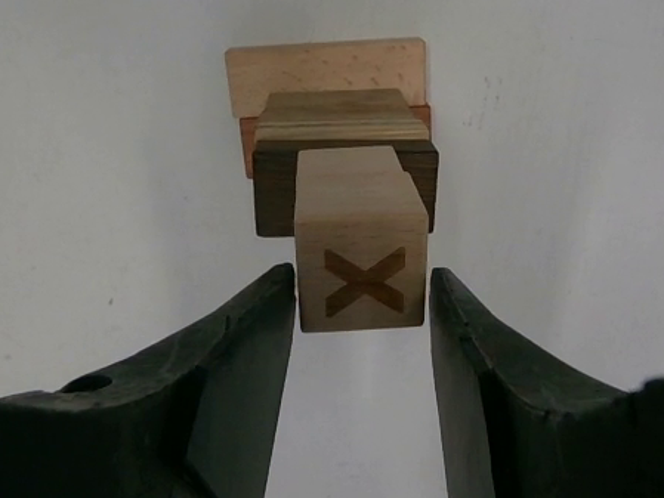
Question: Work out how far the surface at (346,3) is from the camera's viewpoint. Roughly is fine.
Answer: 10 inches

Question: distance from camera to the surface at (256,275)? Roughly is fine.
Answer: 13 inches

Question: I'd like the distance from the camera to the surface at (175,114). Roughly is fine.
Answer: 11 inches

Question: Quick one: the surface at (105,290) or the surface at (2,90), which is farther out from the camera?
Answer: The surface at (105,290)

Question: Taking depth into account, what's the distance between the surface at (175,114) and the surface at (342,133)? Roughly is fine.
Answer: 5 inches

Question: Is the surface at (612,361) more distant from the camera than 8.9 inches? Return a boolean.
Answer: True

